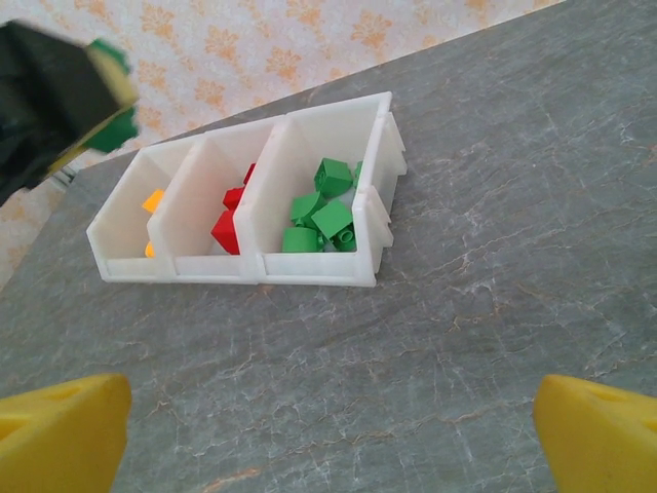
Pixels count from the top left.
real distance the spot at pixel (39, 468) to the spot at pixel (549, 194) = 36.4 cm
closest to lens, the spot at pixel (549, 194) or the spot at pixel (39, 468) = the spot at pixel (39, 468)
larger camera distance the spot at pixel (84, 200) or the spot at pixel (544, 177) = the spot at pixel (84, 200)
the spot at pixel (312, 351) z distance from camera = 34.7 cm
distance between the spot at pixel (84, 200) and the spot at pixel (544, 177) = 74.0 cm
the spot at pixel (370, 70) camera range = 56.6 cm
